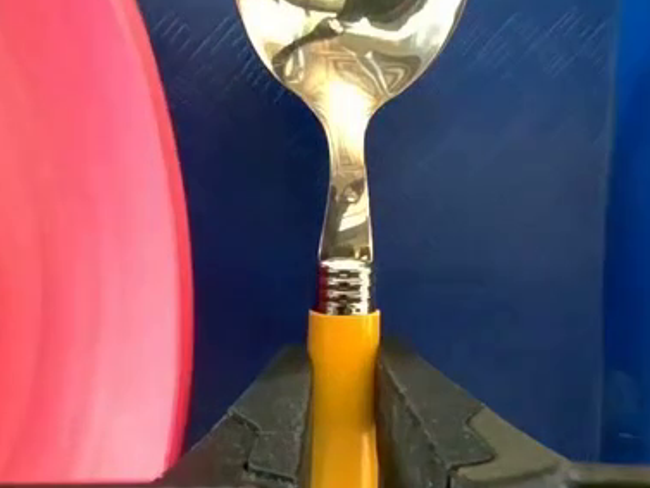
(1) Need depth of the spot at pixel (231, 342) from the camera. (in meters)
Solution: 0.119 m
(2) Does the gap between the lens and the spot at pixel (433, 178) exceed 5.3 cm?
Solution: yes
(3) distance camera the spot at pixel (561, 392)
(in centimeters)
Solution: 13.3 cm
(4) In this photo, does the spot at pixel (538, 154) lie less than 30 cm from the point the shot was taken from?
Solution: yes
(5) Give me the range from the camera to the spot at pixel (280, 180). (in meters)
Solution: 0.116 m
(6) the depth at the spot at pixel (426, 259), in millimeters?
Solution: 125 mm
